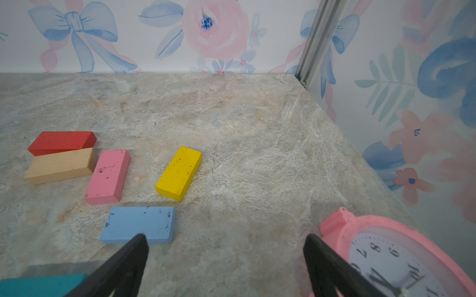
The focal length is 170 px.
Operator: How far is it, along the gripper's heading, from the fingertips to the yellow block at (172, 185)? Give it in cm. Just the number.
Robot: 8.4
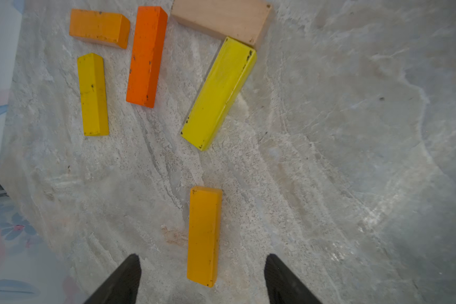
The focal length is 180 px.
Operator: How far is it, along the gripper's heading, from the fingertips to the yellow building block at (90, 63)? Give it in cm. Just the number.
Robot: 17.4
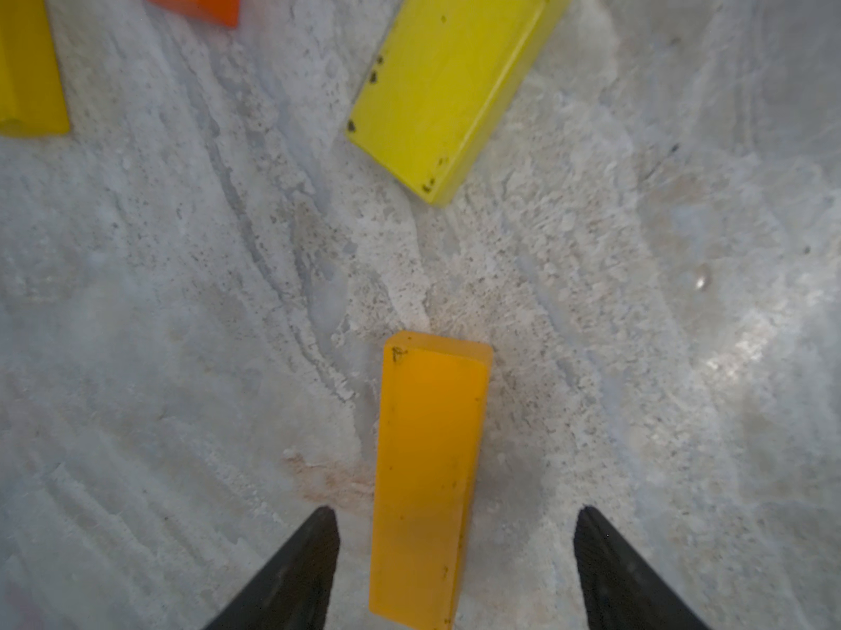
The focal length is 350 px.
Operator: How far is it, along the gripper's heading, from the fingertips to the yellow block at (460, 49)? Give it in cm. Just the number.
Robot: 3.2
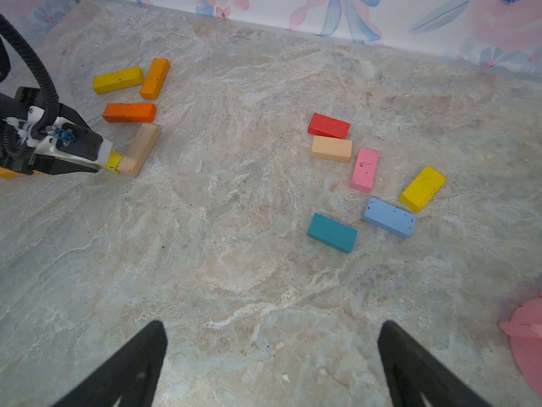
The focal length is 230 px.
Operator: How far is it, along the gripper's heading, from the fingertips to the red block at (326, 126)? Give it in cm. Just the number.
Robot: 31.7
